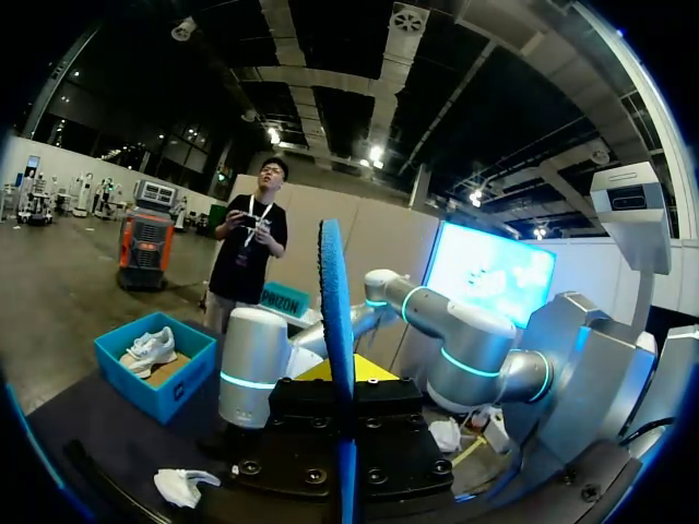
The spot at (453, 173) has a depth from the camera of 5.13 m.
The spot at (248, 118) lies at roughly 5.16 m from the camera.
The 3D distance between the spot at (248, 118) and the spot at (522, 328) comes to 7.39 m.
